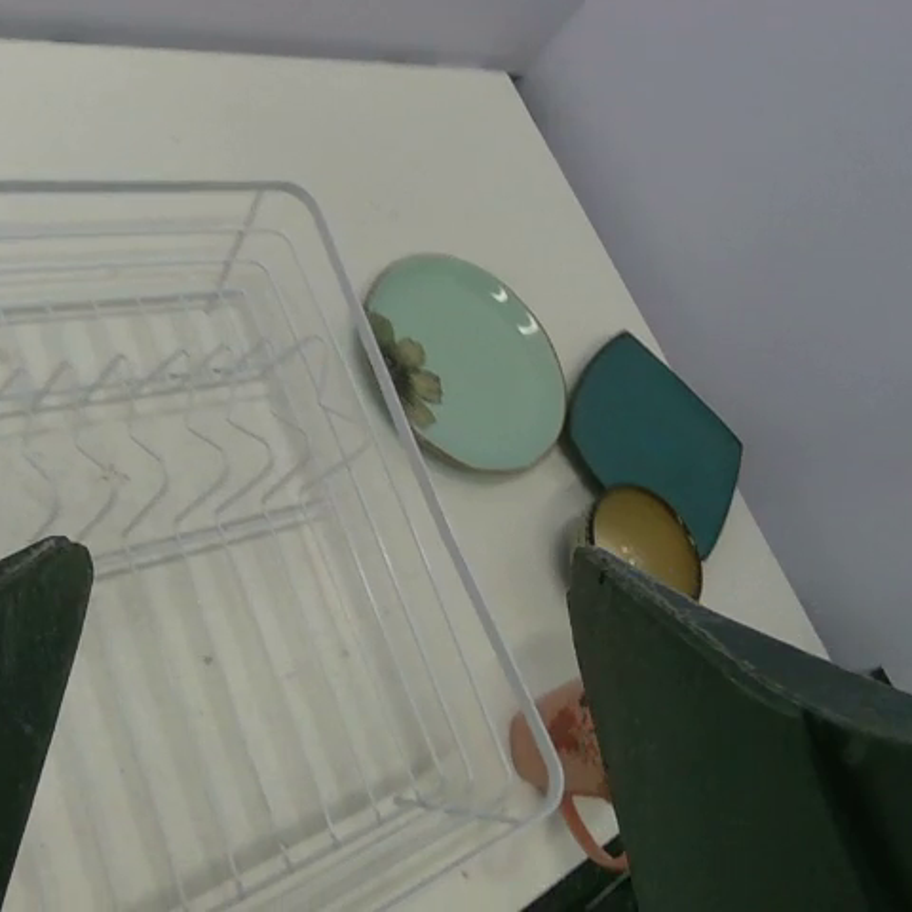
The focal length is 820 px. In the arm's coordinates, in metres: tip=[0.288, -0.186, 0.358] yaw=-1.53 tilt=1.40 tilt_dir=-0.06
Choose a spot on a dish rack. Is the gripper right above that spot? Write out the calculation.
Dish rack: pixel (86, 356)
Going straight down, the gripper lands at: (23, 774)
Offset right in the image ≈ -0.009 m, after correcting for the viewing angle (in raw pixels, the point is right of the landing spot)
Offset up in the image ≈ 0.254 m
Image right, in the arm's axes = (cos(yaw), sin(yaw)) = (cos(-1.53), sin(-1.53)) = (0.041, -0.999)
Image up, in the arm's axes = (-sin(yaw), cos(yaw)) = (0.999, 0.041)
Move = offset right × image right + offset up × image up = -0.009 × (0.041, -0.999) + 0.254 × (0.999, 0.041) = (0.253, 0.019) m
Goal = tip + move = (0.288, -0.186) + (0.253, 0.019) = (0.541, -0.167) m
Length of the move = √(0.253² + 0.019²) = 0.254 m
Lined up (within 0.02 m)? 0.254 ≥ 0.02, so no
